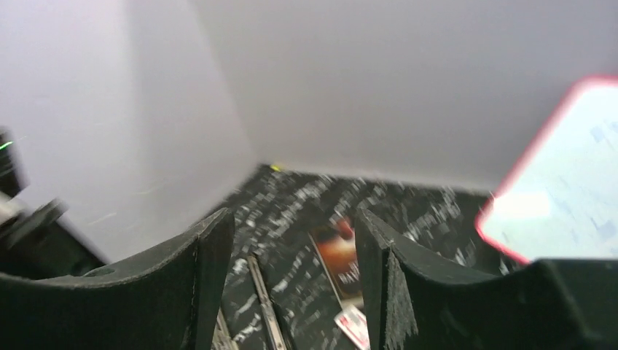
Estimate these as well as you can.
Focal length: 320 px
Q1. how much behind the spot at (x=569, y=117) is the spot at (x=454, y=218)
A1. approx. 12.8 cm

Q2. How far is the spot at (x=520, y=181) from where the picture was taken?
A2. approx. 49.6 cm

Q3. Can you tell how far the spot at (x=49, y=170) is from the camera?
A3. approx. 63.6 cm

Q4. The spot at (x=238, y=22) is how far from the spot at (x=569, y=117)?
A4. approx. 72.3 cm

